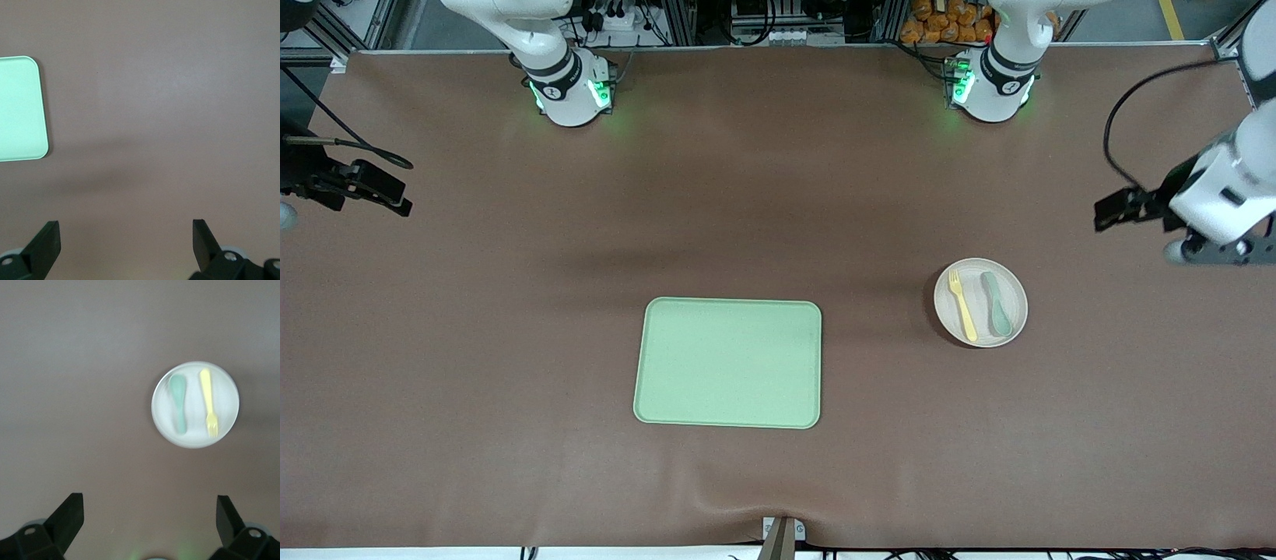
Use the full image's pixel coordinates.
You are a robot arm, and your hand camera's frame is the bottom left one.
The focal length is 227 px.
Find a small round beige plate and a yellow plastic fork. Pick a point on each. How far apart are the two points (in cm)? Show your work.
Small round beige plate: pixel (226, 402), depth: about 53.4 cm
Yellow plastic fork: pixel (209, 399), depth: about 53.1 cm
Offset across the image: about 4.3 cm
Depth offset = 53.4 - 53.1 = 0.3 cm
Straight-line distance = sqrt(offset across the image^2 + depth offset^2) = sqrt(4.3^2 + 0.3^2) = 4.3 cm
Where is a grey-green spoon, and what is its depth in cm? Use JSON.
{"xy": [178, 402], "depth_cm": 53.5}
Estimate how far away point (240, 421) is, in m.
0.550
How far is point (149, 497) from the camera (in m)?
0.612
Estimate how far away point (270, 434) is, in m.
0.555
